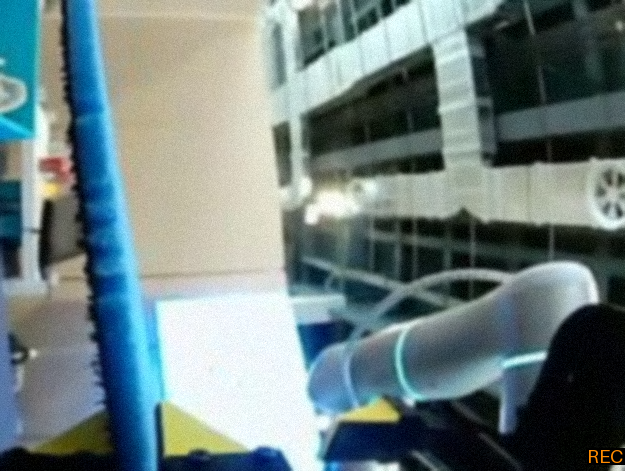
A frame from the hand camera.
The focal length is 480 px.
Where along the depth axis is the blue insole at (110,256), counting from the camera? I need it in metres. ~0.08 m
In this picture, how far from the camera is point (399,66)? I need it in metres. ~5.70 m
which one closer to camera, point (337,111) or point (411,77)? point (411,77)
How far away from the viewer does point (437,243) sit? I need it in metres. ~5.98 m
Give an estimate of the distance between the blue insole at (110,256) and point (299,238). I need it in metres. ~7.54 m
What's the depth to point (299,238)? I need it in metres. ~7.61 m
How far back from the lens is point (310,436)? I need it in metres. ~1.86 m
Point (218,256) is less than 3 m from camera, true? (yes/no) yes
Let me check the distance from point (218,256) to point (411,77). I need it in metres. ~4.37 m
